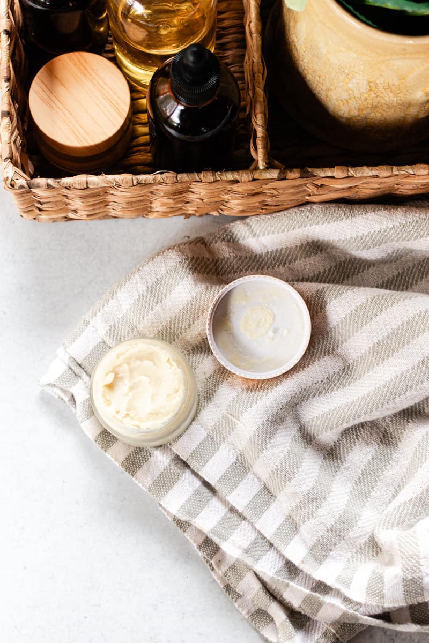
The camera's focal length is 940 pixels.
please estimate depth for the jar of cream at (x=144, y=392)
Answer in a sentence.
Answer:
Its depth is about 529 mm.
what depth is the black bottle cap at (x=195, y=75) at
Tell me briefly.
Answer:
Maybe 458 mm.
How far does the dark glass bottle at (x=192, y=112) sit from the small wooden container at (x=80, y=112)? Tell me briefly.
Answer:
~77 mm
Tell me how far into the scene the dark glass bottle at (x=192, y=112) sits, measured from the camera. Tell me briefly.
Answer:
About 489 mm from the camera.
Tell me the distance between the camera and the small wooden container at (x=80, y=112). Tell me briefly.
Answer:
Somewhere near 530 mm.
